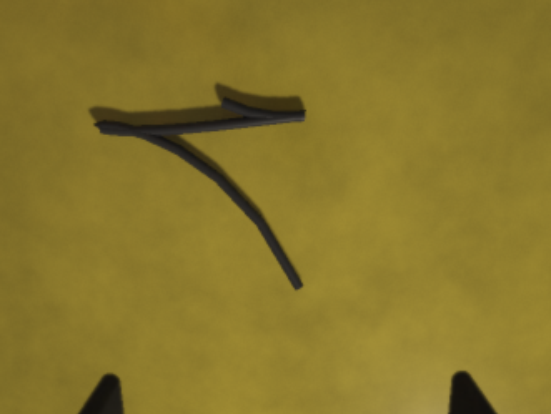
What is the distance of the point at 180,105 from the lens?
0.271 m

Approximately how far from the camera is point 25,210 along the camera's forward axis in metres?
0.292

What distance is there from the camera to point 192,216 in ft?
0.941

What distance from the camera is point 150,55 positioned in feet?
0.869

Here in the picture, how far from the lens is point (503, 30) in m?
0.252

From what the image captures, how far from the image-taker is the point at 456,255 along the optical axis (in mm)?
284

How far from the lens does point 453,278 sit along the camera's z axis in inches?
11.31

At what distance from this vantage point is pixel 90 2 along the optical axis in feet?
0.853

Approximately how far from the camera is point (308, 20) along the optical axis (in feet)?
0.840
